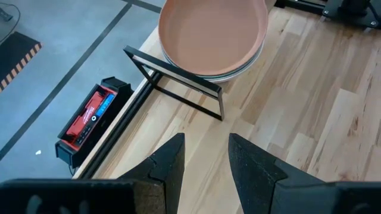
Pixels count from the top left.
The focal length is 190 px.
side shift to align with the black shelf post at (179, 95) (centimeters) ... left by 4.4
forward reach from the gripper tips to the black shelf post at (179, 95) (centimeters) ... 39.1
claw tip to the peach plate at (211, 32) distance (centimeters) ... 28.8
